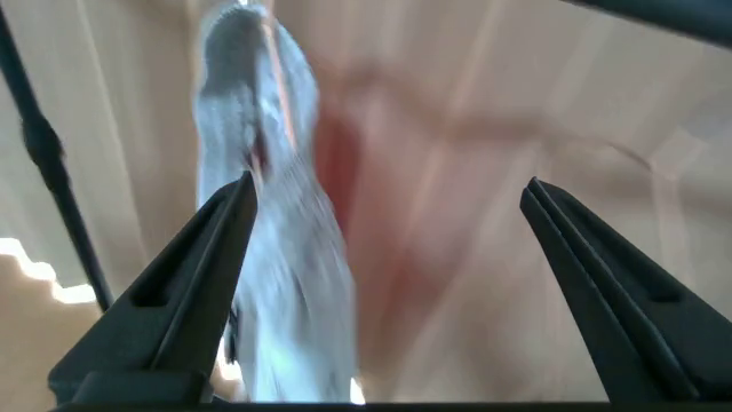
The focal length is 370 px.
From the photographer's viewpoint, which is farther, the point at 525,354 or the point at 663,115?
the point at 525,354

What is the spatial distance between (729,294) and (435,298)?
37.9cm

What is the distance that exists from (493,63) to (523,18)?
1.69 inches

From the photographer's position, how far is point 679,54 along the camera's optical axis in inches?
12.07

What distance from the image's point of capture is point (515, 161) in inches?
16.30

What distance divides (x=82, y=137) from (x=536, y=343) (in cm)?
81.3

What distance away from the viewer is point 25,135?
1.834 feet

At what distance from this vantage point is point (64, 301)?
973 millimetres

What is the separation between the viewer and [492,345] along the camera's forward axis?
25.38 inches

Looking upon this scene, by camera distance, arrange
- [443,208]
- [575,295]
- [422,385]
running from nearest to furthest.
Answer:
[575,295]
[443,208]
[422,385]

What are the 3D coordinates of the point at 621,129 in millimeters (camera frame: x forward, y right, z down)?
(360, 254, -76)

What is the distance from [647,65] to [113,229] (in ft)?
2.90

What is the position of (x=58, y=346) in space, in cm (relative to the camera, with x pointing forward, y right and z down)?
(90.5, -76.3, 34.9)

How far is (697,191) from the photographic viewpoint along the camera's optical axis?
0.38 meters

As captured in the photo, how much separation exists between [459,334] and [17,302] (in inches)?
43.29

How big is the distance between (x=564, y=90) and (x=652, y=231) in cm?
21.2

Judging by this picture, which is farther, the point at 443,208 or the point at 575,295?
the point at 443,208

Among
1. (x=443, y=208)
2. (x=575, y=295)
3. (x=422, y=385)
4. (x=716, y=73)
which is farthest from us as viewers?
(x=422, y=385)

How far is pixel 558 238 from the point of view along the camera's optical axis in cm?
11.7

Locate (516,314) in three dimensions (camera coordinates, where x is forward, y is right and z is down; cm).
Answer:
(57.9, 24.0, 17.0)

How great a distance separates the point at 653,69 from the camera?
0.32 metres

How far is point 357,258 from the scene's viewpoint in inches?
23.36

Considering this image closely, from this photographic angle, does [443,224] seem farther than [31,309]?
No
